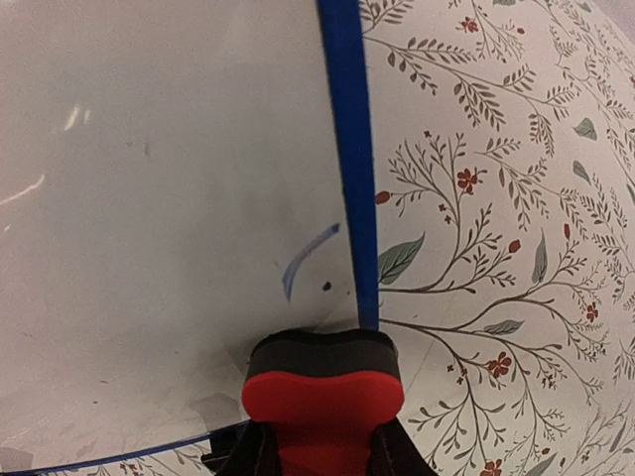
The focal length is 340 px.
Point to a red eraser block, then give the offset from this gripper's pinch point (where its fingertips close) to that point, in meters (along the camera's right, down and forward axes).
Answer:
(322,392), offset (-0.001, -0.018, -0.024)

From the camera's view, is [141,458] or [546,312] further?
[546,312]

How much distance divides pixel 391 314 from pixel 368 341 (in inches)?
3.21

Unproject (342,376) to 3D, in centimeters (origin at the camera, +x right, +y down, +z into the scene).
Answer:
(0.5, 3.0, 6.9)

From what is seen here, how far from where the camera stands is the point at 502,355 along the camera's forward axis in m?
0.164

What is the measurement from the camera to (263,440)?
6.9cm

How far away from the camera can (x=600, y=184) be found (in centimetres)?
18.7

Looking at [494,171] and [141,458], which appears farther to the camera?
[494,171]

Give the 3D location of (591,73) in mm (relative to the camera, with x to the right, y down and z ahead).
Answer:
(231, -138, 199)

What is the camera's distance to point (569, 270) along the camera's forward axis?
17.6cm

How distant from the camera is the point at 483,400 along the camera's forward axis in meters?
0.161

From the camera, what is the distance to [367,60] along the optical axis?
0.166 meters

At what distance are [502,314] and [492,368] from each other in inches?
1.22

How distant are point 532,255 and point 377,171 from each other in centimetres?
10.6

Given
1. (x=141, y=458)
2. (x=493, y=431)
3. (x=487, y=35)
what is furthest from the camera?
(x=487, y=35)

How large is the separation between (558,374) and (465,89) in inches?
7.47

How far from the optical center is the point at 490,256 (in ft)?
0.549

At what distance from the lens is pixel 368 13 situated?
0.556 feet

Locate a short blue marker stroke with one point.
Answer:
[301, 255]
